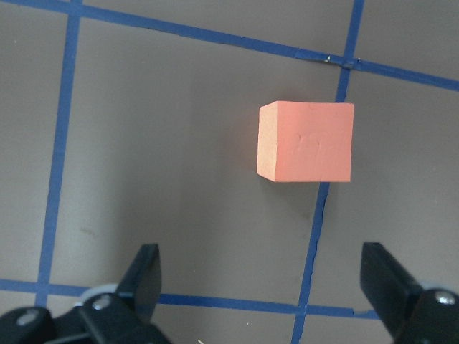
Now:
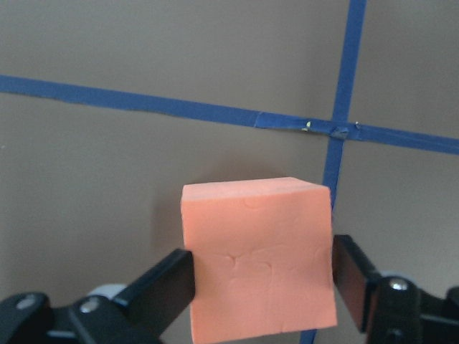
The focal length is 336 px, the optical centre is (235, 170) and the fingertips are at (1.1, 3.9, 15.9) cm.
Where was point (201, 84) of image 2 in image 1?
[263, 28]
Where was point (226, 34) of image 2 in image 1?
out of view
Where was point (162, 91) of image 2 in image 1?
[239, 32]
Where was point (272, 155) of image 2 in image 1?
[305, 76]
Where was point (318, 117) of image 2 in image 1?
[335, 54]
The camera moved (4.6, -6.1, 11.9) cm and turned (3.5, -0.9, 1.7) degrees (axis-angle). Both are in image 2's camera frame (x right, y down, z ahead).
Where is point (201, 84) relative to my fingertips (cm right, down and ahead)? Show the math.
In image 1: (263, 28)
Lens distortion: small
With the camera's turn undone = (263, 28) rotated by (-3.5, 0.9, -1.7) degrees = (264, 51)
Shift in x = 264 − 201 = 63 px
Pixels from centre = 264 − 235 = 29 px
Depth = (focal length × move right − pixels from centre × move ahead) ÷ shift = (336 × 4.6 − 29 × 11.9) ÷ 63 = (1545.6 − 345.1) ÷ 63 = 1200.5 ÷ 63 = 19.1 cm
Right of the camera = (x − centre x) × depth ÷ focal length = (201 − 235) × 19.1 ÷ 336 = -1.9 cm
Down from the camera = (y − centre y) × depth ÷ focal length = (84 − 170) × 19.1 ÷ 336 = -4.9 cm
From the fingertips = (right, down, depth) − fingertips = (-1.9, -4.9, 19.1) − (1.1, 3.9, 15.9) = (-3.0, -8.8, 3.2) cm
Between the fingers? no
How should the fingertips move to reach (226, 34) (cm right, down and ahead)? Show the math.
In image 1: out of view, so can't triangulate
Estimated depth ≈ 18.9 cm
Right of the camera = (x − centre x) × depth ÷ focal length = (226 − 235) × 18.9 ÷ 336 = -0.5 cm
Down from the camera = (y − centre y) × depth ÷ focal length = (34 − 170) × 18.9 ÷ 336 = -7.6 cm
From the fingertips = (right, down, depth) − fingertips = (-0.5, -7.6, 18.9) − (1.1, 3.9, 15.9) = (-1.6, -11.5, 3.0) cm
Between the fingers? no
